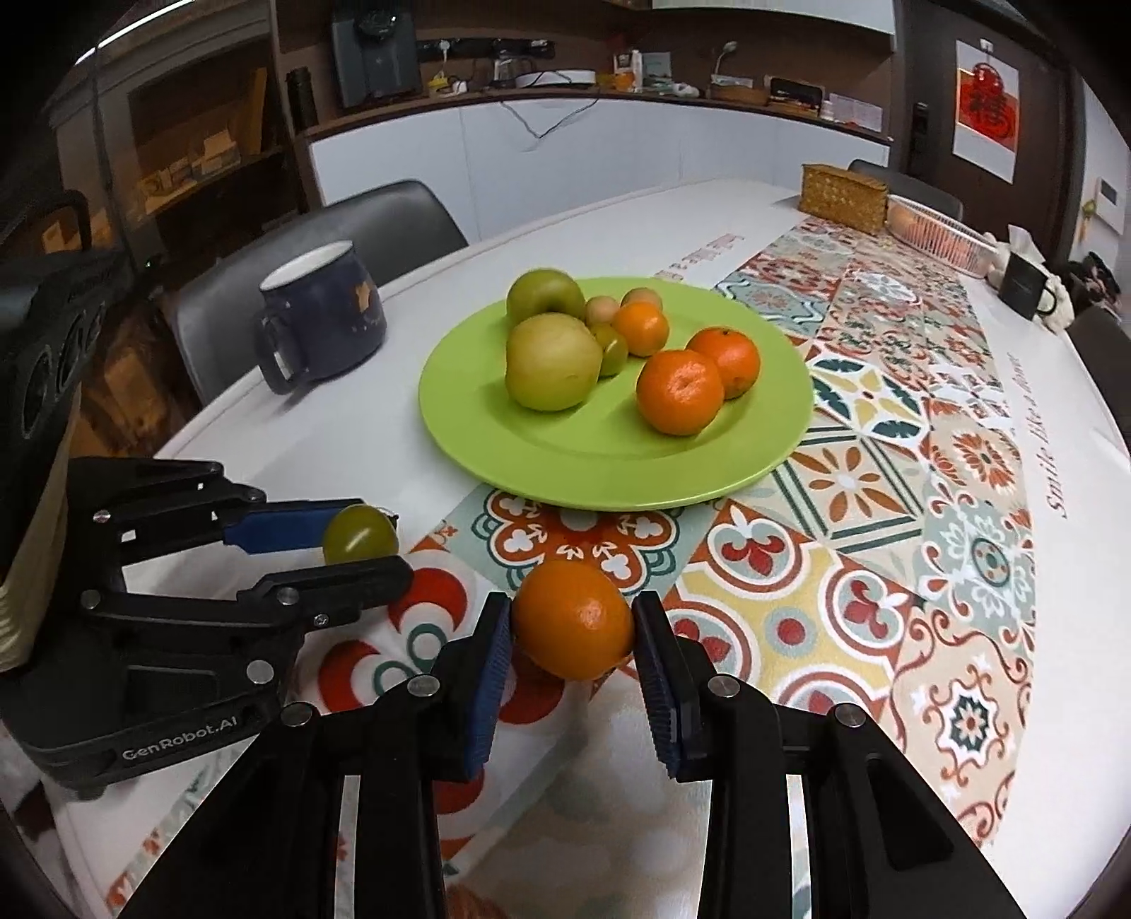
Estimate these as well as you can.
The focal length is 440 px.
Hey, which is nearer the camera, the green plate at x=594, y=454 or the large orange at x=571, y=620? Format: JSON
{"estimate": "large orange"}
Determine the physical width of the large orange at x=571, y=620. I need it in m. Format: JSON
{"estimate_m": 0.033}
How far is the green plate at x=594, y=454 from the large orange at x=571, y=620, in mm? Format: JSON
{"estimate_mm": 109}
